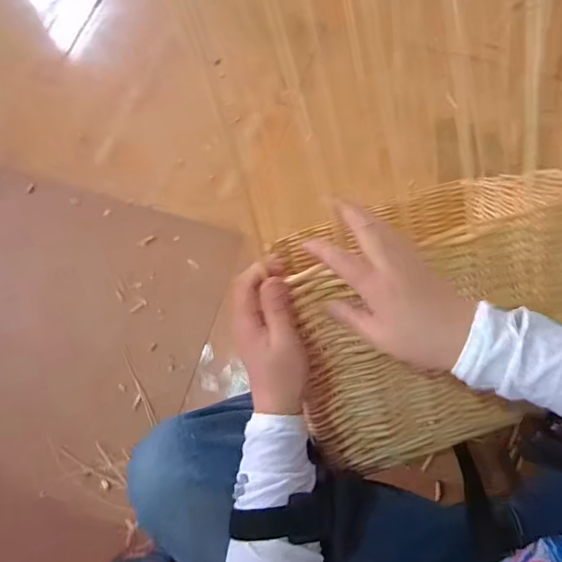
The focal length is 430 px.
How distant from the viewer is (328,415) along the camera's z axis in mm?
455

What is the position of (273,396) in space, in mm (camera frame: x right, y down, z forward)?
(-5, 99, 371)

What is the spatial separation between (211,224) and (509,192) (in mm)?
606

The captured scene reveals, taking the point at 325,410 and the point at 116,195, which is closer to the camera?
the point at 325,410

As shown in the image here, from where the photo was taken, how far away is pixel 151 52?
1262 millimetres

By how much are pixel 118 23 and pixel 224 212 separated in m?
0.770

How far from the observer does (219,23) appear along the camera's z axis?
125.0 centimetres

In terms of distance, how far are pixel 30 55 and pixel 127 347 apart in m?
1.167

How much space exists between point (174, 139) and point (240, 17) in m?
0.445

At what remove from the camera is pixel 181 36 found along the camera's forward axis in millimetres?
1276

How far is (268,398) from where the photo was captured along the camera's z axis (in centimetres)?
37.3

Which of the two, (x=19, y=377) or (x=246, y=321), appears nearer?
(x=246, y=321)

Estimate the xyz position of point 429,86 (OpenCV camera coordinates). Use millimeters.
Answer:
(411, -534, 1129)

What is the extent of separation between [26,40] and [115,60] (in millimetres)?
535

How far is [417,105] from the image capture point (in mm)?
1166

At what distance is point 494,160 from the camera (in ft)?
3.469

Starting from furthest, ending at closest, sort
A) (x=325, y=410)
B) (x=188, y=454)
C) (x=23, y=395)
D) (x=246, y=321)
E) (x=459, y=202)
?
(x=23, y=395) → (x=459, y=202) → (x=325, y=410) → (x=188, y=454) → (x=246, y=321)

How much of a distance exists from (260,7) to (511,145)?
81.2cm

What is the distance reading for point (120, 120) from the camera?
1135 mm

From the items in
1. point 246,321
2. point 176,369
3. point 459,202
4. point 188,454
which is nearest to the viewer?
point 246,321

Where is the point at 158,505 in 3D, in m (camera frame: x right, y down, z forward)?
(-0.108, 0.203, 0.401)

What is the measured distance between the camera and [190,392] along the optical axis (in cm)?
88.4

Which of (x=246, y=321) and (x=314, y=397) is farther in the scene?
(x=314, y=397)
